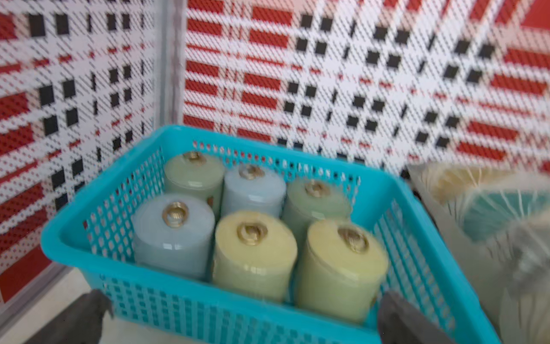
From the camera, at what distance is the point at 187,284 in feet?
0.685

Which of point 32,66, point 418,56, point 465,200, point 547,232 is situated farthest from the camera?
point 418,56

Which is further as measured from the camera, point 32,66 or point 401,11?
point 401,11

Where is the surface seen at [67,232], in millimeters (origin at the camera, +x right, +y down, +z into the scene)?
(-176, 49, 226)

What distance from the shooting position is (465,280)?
288 millimetres

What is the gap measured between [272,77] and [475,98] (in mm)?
302

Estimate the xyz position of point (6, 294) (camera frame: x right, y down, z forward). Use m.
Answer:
(-0.305, 0.131, 0.300)

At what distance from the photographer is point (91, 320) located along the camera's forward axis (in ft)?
0.294

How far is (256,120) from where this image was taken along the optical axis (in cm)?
53.5

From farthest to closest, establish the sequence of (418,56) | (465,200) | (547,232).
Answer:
(418,56) → (465,200) → (547,232)

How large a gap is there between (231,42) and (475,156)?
16.91 inches

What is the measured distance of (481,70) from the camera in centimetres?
44.0

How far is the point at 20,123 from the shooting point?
25.6cm

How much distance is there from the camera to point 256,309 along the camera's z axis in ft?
0.680

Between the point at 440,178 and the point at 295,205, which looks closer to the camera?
the point at 295,205

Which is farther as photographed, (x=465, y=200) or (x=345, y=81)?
(x=345, y=81)

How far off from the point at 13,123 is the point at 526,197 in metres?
0.556

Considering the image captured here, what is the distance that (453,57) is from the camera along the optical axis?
1.433ft

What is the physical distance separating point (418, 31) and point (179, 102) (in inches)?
15.94

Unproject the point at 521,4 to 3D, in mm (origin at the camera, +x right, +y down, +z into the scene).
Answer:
(309, -201, 395)

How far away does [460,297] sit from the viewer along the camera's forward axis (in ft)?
0.884

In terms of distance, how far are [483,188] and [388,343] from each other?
14.96 inches

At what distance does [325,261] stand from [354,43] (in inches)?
12.50
